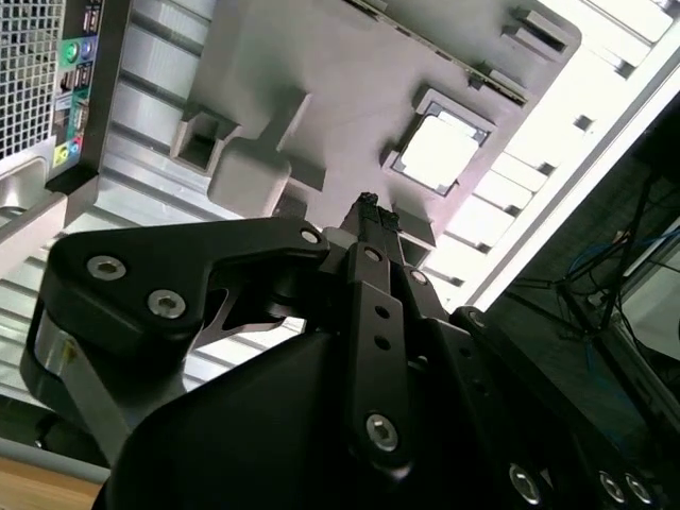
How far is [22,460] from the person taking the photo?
79.1cm

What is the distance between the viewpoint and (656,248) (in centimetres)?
111.9

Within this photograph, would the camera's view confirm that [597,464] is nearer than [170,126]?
Yes

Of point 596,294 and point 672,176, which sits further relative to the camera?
point 596,294

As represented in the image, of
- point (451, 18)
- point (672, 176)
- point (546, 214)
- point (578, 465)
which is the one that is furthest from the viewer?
point (672, 176)

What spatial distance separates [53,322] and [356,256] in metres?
0.071

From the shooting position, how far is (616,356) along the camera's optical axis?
38.75 inches

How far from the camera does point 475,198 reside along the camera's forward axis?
33.5cm

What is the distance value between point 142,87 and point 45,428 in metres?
2.204

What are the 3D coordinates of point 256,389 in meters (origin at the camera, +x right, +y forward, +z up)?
(-0.013, 0.068, -0.022)

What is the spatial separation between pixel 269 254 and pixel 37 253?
37.9 cm

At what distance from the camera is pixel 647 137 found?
1.106 m

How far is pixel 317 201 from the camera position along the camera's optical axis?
0.334 meters

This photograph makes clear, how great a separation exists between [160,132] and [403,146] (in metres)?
0.181

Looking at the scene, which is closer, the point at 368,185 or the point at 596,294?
the point at 368,185

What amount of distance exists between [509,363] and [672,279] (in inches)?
55.69

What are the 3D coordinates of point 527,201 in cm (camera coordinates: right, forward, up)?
(15.1, 33.4, 4.1)

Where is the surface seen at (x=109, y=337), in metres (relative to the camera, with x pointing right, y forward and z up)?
(-0.037, 0.069, -0.014)

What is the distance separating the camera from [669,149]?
1.116 m

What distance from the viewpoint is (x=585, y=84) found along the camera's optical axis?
0.286 m

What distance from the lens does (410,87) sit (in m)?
0.287

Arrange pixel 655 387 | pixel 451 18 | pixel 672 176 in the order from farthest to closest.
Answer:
pixel 672 176 > pixel 655 387 > pixel 451 18

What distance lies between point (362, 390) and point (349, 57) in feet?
0.848
